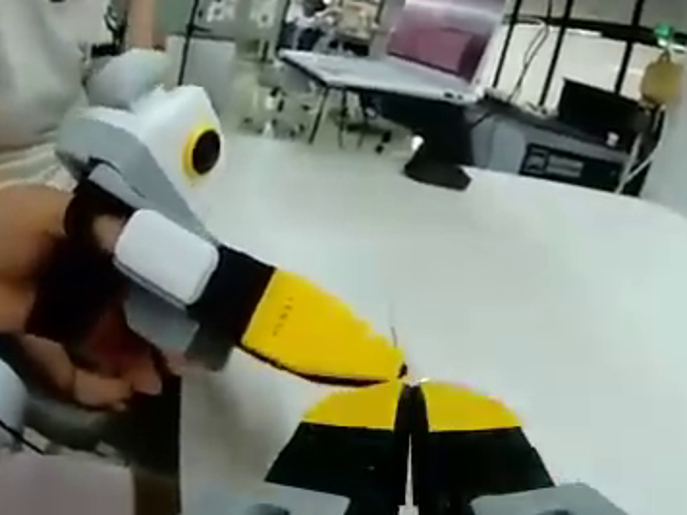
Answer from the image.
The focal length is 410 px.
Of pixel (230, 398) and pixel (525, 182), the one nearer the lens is pixel (230, 398).
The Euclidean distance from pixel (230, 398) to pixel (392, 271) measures 18 cm.
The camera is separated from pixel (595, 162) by 219 cm.
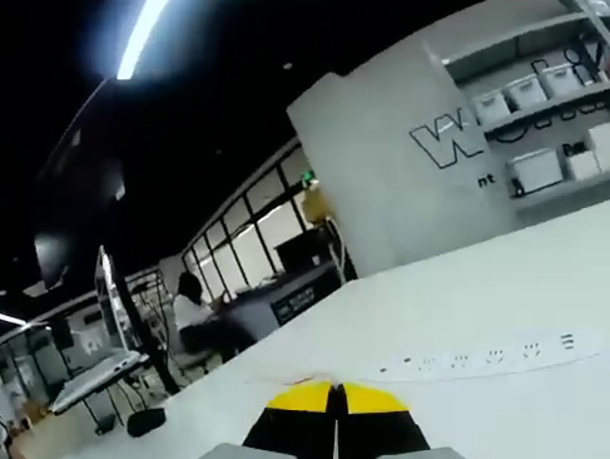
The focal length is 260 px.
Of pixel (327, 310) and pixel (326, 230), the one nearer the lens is pixel (327, 310).
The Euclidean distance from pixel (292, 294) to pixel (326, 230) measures 72 cm.
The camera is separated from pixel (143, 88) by 173 cm.
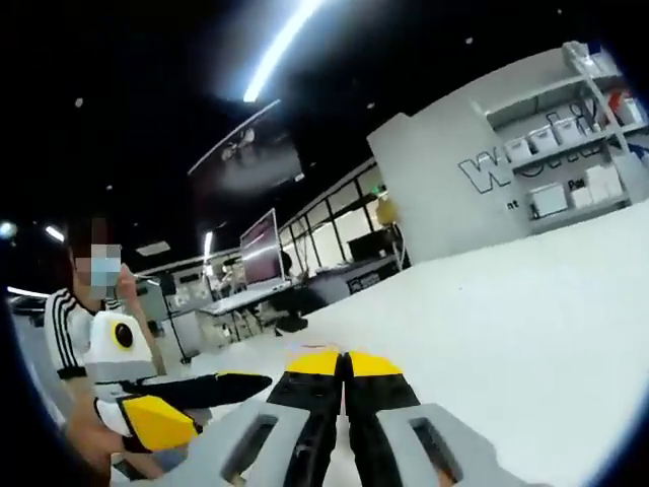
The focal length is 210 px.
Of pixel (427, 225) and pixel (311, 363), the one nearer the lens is pixel (311, 363).
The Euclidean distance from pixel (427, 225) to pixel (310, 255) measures 328 cm.
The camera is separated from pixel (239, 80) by 141 cm.
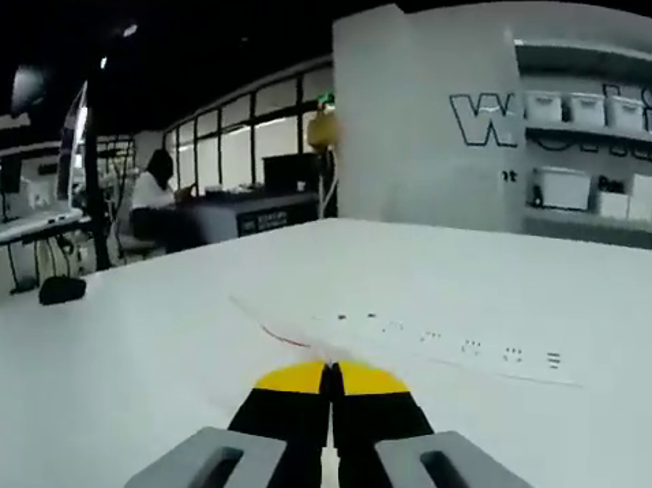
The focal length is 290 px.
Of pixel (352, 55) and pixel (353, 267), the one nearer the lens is pixel (353, 267).
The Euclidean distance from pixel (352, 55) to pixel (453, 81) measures 98 cm.
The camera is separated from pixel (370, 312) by 33 cm.
